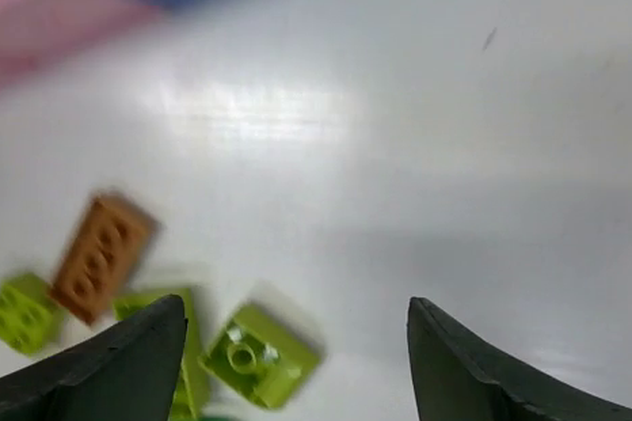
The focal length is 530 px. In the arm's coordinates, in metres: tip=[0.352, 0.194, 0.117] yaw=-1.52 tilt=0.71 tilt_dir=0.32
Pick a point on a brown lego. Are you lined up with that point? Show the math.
Brown lego: pixel (114, 234)
Spot straight below the gripper: (352, 241)
Error right in the picture ≈ -0.116 m
Error up in the picture ≈ 0.000 m
Picture right, in the arm's axes = (cos(yaw), sin(yaw)) = (cos(-1.52), sin(-1.52)) = (0.051, -0.999)
Picture up, in the arm's axes = (-sin(yaw), cos(yaw)) = (0.999, 0.051)
Move = error right × picture right + error up × picture up = -0.116 × (0.051, -0.999) + 0.000 × (0.999, 0.051) = (-0.006, 0.116) m
New position = tip + move = (0.352, 0.194) + (-0.006, 0.116) = (0.346, 0.310) m
Length of the move = √((-0.006)² + 0.116²) = 0.116 m
Lined up (within 0.02 m)? 0.116 ≥ 0.02, so no
